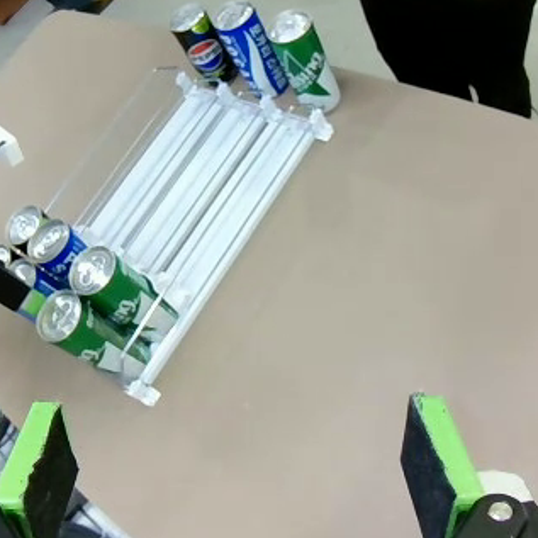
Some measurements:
width of the green can at (119, 291) in scene: 53 mm
true distance the black can at (190, 24) to the green can at (119, 291): 362 mm
the blue can at (240, 28) depth from viewpoint: 690 mm
